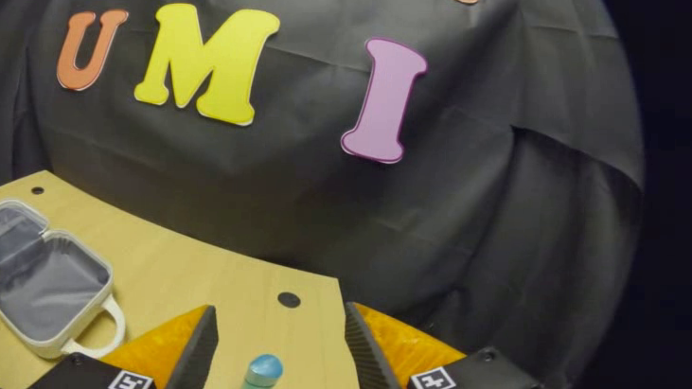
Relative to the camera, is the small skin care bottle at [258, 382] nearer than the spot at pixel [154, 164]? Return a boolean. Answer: True
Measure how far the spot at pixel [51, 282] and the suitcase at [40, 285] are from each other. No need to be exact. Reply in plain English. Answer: The segment joining the spot at pixel [51, 282] and the suitcase at [40, 285] has a length of 3 cm.
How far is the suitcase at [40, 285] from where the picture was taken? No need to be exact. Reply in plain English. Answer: The suitcase at [40, 285] appears at a camera distance of 32 cm.
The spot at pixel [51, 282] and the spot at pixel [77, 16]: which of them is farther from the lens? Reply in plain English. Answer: Of the spot at pixel [51, 282] and the spot at pixel [77, 16], the one farther from the camera is the spot at pixel [77, 16].
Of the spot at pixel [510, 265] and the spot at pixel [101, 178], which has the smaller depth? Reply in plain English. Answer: In the comparison between the spot at pixel [510, 265] and the spot at pixel [101, 178], the closer to the camera is the spot at pixel [101, 178].
